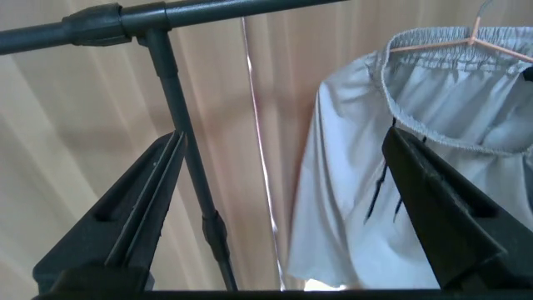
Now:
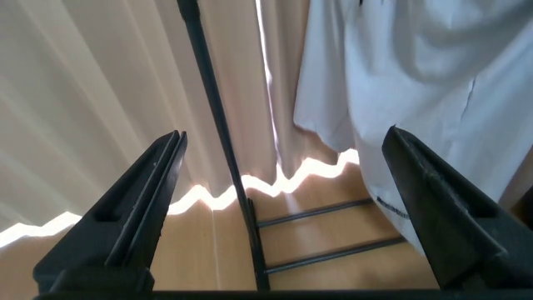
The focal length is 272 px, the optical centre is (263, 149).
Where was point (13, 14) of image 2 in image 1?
[53, 219]
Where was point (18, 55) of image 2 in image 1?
[48, 246]
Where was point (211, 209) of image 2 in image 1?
out of view
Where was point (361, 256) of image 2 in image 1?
out of view
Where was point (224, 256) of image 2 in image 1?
out of view
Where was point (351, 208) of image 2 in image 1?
out of view
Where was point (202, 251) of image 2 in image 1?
out of view
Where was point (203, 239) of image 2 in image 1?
out of view
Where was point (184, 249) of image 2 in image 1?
out of view
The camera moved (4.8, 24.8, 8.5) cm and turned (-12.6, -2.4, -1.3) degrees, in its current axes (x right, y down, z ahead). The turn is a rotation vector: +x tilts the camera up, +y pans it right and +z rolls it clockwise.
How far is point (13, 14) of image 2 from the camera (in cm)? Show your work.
In image 1: (53, 219)
Lens distortion: small
With the camera's turn undone = (53, 219) rotated by (12.6, 2.4, 1.3) degrees = (75, 152)
Parallax in y = 152 - 14 = 138 px
Pixels from centre = 152 - 149 = 3 px
Depth = (focal length · move down - pixels from centre · move ahead) / parallax = (272 · 24.8 - 3 · 8.5) / 138 = (6745.6 - 25.5) / 138 = 6720.1 / 138 = 48.7 cm
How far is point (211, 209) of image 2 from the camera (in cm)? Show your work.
In image 1: out of view, so can't triangulate
Depth ≈ 98.6 cm
